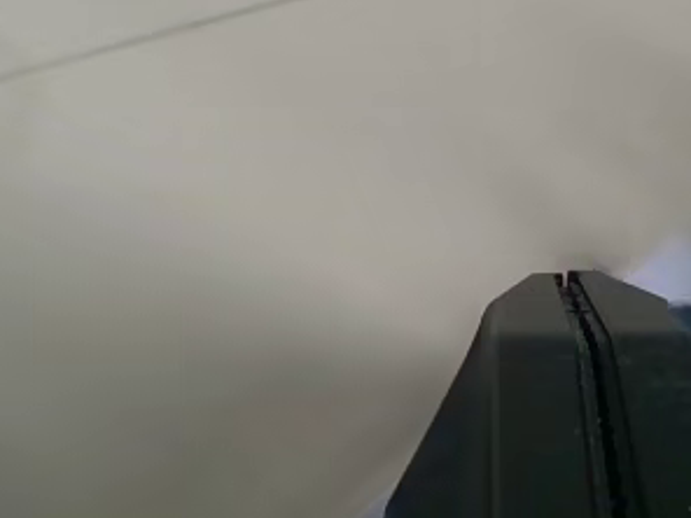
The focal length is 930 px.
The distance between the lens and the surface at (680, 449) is 62 millimetres.
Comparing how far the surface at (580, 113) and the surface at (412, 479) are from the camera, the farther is the surface at (580, 113).
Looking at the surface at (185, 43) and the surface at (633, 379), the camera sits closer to the surface at (633, 379).
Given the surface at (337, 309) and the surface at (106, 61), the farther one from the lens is the surface at (106, 61).
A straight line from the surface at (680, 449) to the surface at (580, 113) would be 162 millimetres long.
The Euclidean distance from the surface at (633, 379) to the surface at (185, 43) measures 157 millimetres.
